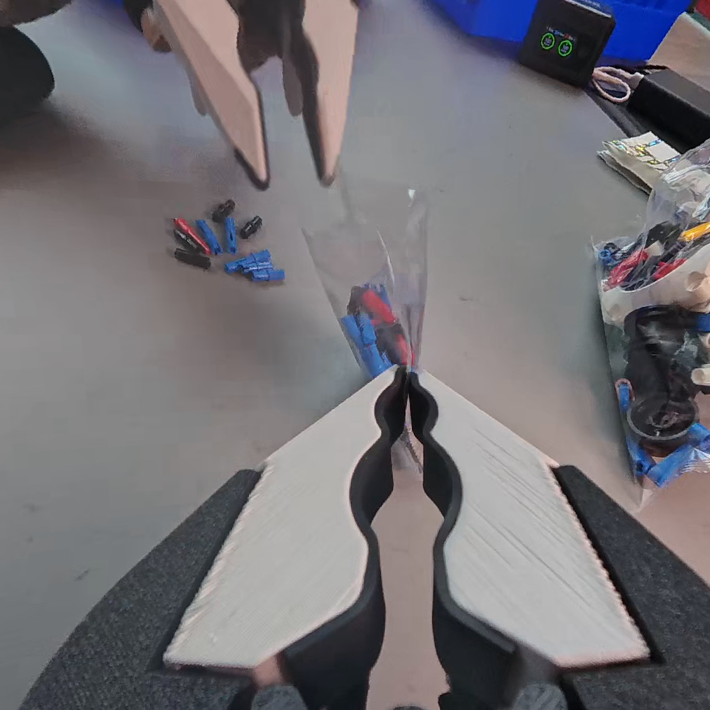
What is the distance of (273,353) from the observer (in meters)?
0.236

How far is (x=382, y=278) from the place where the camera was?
6.37 inches

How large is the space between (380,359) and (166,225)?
0.167 m

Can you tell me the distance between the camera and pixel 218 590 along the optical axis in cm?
7.1

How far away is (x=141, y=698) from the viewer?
2.27 inches

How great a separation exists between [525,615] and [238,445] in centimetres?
15.5

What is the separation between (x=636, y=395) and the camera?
0.237m

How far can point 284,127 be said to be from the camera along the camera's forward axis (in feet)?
1.203

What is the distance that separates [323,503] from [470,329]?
198 mm

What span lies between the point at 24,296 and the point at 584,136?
44.3 cm

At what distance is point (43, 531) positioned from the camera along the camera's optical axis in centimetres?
17.0

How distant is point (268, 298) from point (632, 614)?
0.221m

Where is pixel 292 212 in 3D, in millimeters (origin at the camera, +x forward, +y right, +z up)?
(308, -33, 78)

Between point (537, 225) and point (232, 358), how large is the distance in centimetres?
23.2

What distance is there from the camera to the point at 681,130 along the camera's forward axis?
50.3cm

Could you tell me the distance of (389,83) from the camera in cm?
44.4

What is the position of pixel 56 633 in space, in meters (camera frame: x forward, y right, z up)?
(0.151, -0.087, -0.083)

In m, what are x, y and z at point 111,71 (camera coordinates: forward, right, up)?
(0.370, -0.151, 0.175)
